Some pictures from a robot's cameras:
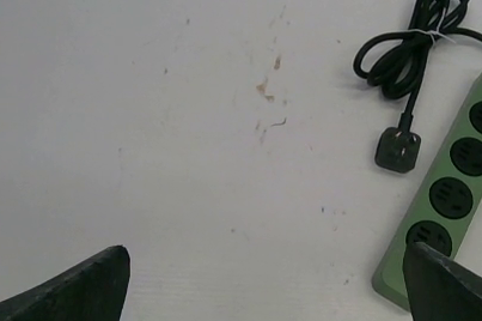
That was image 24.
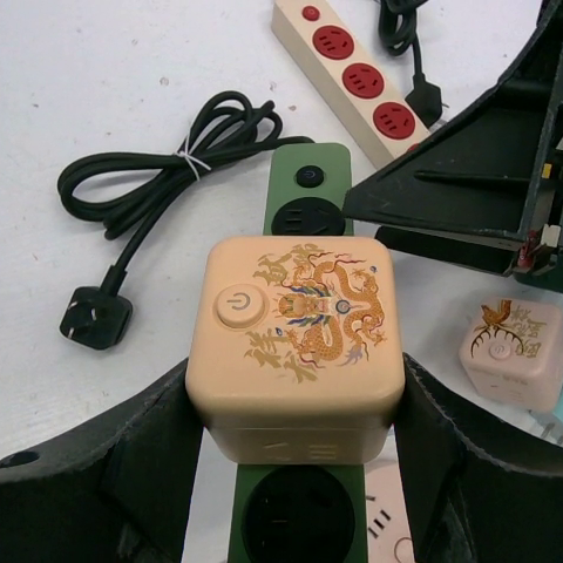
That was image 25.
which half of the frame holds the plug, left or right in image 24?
right
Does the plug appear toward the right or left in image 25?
right
